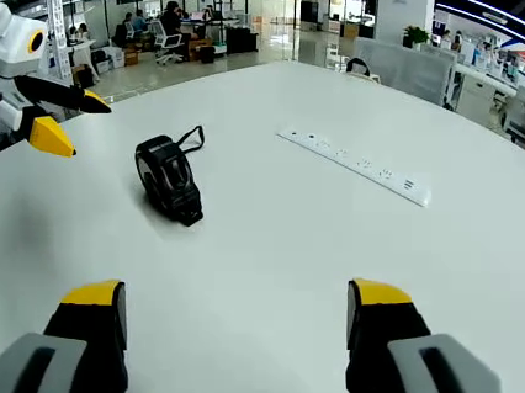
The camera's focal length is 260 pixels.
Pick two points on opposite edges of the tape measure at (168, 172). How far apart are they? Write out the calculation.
Actual span ≈ 9.6 cm
Opposite edges: (168, 217), (169, 137)
Span in pixels = sqrt((169 - 168)^2 + (217 - 137)^2) = 80 px
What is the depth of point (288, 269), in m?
0.24
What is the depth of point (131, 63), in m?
4.41
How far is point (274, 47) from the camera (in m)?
5.00
